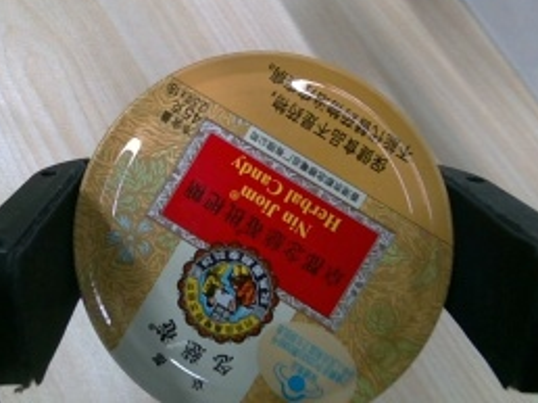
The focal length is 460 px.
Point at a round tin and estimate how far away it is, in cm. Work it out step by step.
Position in the image: (261, 241)
Edge pixels: (76, 226), (449, 226)
Size in the image = 449 - 76 = 373 px
Actual size ≈ 6.6 cm
Distance from the camera = focal length · actual size / size in the image = 460 · 6.6 / 373 = 8.1 cm
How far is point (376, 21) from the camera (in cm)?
17.8
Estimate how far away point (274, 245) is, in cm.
7.8
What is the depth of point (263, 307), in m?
0.078
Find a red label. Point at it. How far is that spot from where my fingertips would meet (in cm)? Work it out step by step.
Where the fingertips would meet: pixel (243, 178), depth ≈ 11.2 cm
Red label: pixel (236, 203), depth ≈ 7.9 cm
Forward = object depth - fingertip depth = 7.9 - 11.2 = -3.3 cm
Right of the fingertips ≈ -0.4 cm
Down from the fingertips ≈ 0.2 cm
Straight-line distance = √(forward² + right² + down²) = √((-3.3)² + (-0.4)² + 0.2²) = 3.3 cm
